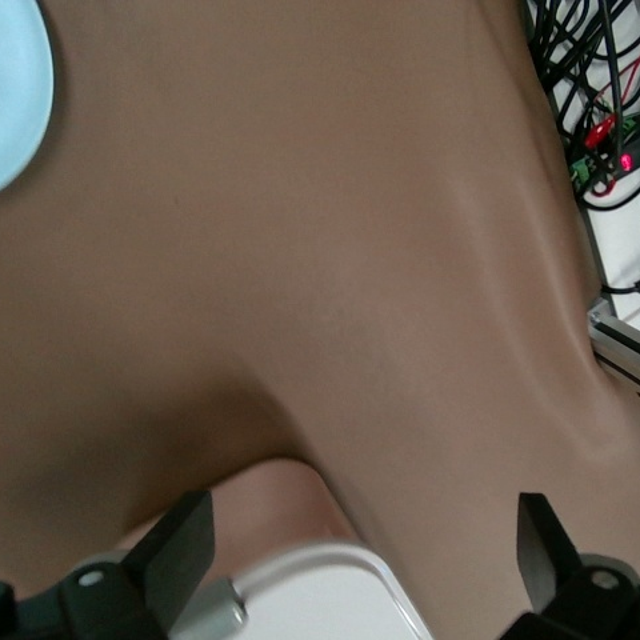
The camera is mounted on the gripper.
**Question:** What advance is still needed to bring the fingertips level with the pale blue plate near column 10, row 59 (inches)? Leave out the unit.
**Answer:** 6

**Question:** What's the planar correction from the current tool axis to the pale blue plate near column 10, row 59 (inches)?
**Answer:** left by 8, up by 8

